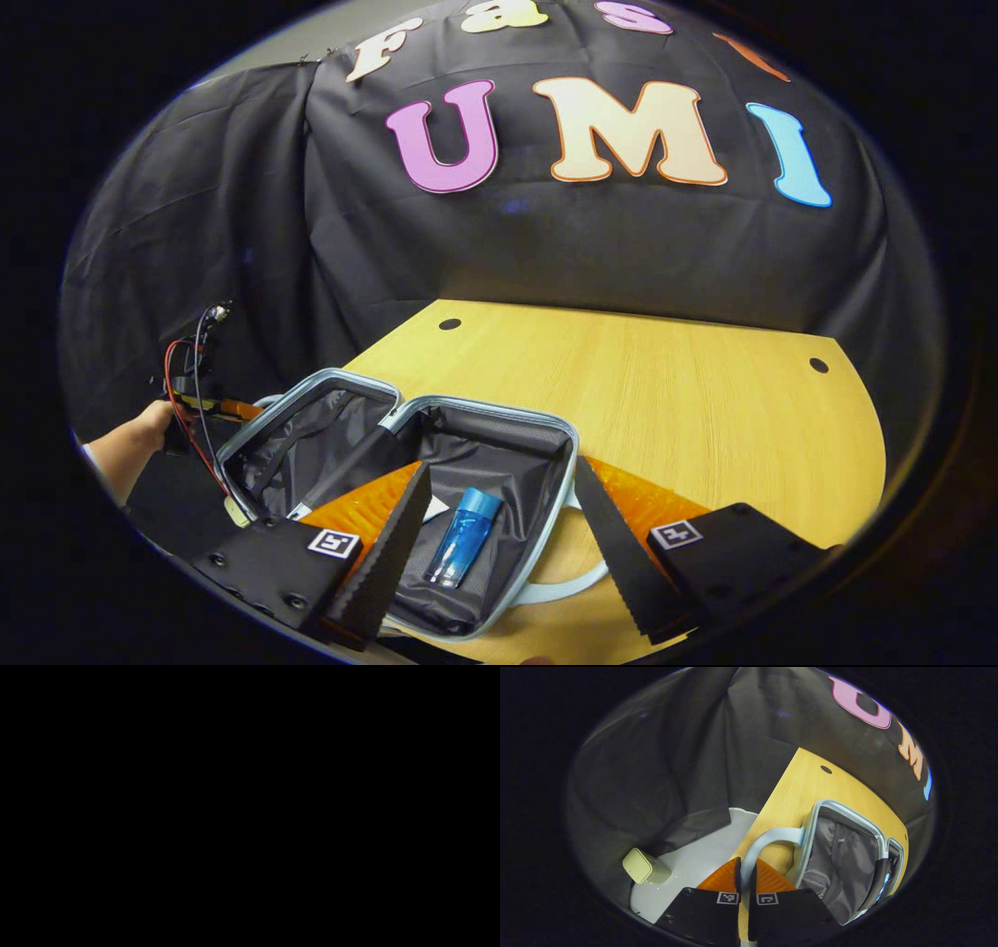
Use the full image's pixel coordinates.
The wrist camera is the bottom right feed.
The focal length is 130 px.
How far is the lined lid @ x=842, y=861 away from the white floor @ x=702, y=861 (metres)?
0.802 metres

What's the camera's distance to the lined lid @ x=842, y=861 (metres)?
0.164 metres

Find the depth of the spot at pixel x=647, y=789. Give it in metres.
0.367 metres

